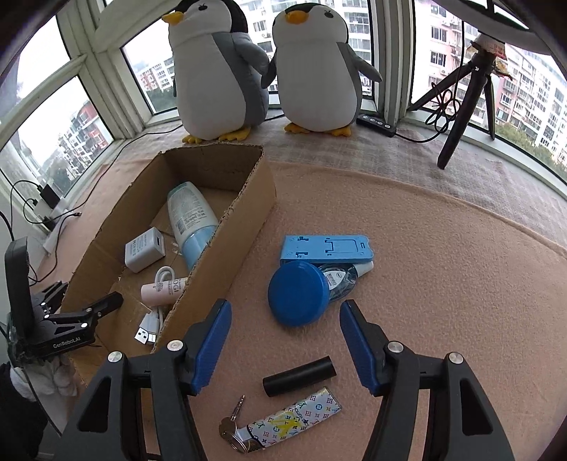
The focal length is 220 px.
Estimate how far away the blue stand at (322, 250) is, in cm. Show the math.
Real span ~ 7.7 cm
Opposite edges: (281, 250), (372, 250)
Apparent span = 372 - 281 = 91 px
Distance = focal length * real span / apparent span = 220 * 7.7 / 91 = 18.6 cm
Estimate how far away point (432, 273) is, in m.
0.162
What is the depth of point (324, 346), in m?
0.151
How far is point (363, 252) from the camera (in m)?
0.170
